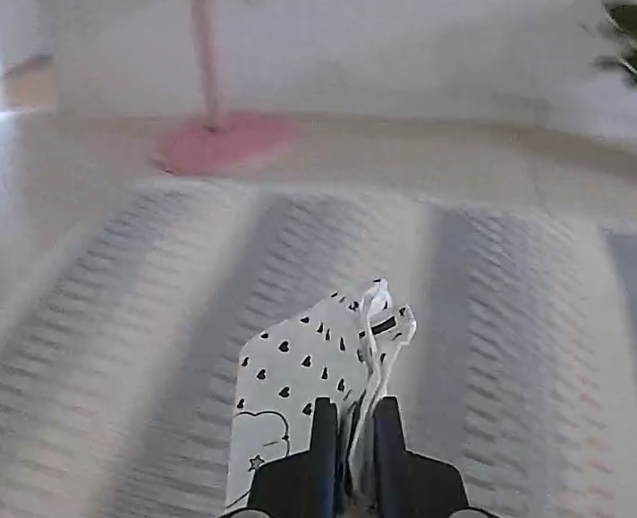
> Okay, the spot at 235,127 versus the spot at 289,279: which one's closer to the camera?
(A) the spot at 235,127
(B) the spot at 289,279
B
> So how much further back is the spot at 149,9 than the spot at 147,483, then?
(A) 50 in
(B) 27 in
A
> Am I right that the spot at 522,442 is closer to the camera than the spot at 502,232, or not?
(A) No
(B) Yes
B
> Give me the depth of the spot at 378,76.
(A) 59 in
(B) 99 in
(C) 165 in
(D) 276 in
A
